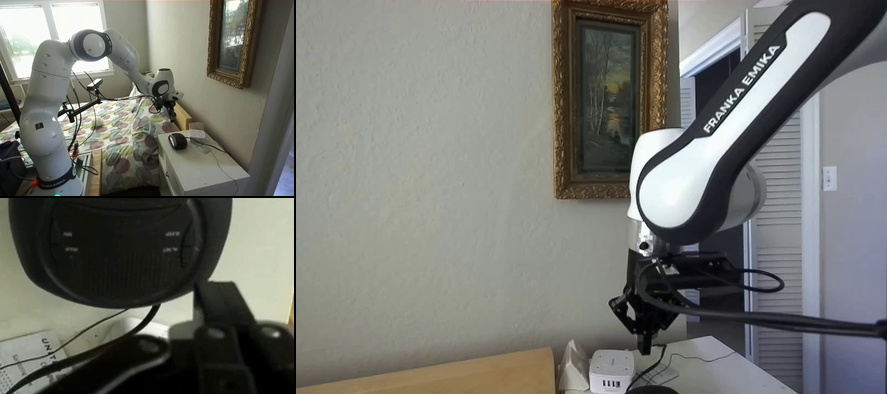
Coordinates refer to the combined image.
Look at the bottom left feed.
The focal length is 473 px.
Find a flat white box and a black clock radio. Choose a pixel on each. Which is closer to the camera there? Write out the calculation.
Flat white box: pixel (27, 350), depth ~ 37.4 cm
Black clock radio: pixel (117, 272), depth ~ 28.8 cm
Depths: 28.8 < 37.4
Closer to the camera: black clock radio
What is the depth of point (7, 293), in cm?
35.0
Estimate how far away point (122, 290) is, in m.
0.295
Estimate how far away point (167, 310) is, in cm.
35.8
